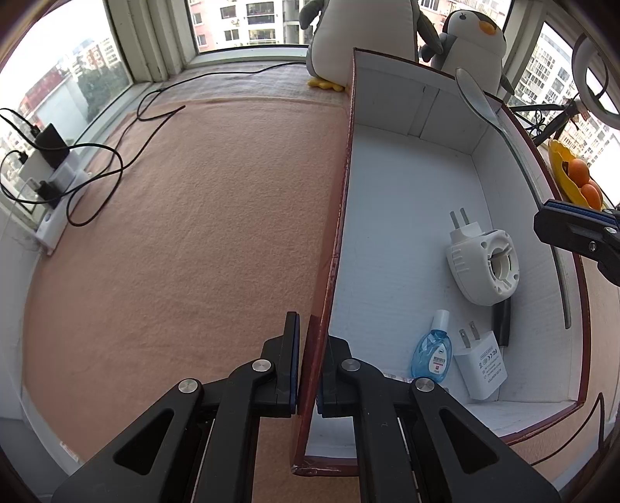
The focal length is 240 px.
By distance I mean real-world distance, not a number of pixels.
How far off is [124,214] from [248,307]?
0.605 ft

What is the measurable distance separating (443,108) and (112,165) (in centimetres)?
44.8

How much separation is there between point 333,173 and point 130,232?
22.0 centimetres

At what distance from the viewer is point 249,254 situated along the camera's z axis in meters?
0.192

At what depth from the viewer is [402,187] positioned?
22.2cm

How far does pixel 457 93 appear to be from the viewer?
0.589 ft

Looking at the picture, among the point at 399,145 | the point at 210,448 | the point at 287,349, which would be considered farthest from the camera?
the point at 399,145

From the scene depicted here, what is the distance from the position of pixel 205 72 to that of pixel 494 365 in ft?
2.080

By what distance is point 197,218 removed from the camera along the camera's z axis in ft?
0.675

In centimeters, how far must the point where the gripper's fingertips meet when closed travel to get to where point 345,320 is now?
5.1

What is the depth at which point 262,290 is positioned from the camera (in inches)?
7.09

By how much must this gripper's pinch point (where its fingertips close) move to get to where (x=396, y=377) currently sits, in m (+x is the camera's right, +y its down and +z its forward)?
(0.065, 0.051, 0.015)

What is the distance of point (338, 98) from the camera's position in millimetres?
294

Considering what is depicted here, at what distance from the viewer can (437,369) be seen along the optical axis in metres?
0.138

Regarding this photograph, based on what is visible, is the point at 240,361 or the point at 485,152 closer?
the point at 240,361

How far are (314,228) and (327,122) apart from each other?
0.160m

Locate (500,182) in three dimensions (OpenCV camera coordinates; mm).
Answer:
(222, -86, 194)

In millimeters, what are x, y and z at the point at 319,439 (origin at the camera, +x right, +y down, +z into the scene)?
(10, 129, 133)

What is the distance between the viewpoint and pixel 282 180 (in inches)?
8.78

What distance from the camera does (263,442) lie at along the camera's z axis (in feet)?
0.439

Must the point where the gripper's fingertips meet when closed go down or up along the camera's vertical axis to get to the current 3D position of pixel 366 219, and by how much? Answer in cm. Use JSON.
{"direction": "up", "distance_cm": 6.8}

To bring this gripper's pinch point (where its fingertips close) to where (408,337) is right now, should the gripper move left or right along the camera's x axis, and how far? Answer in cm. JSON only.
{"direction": "right", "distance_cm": 8.0}

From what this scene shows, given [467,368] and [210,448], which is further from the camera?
[467,368]

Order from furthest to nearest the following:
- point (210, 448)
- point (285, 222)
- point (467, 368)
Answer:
point (285, 222)
point (467, 368)
point (210, 448)

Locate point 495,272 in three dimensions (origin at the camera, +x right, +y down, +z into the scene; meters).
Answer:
(0.157, 0.012, 0.151)

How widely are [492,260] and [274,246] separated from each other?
0.608 feet
